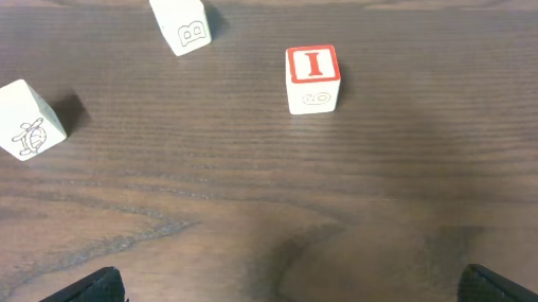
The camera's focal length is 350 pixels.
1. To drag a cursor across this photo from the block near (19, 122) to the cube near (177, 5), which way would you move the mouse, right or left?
Right
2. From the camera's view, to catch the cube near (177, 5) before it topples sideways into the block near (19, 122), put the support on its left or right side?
Left
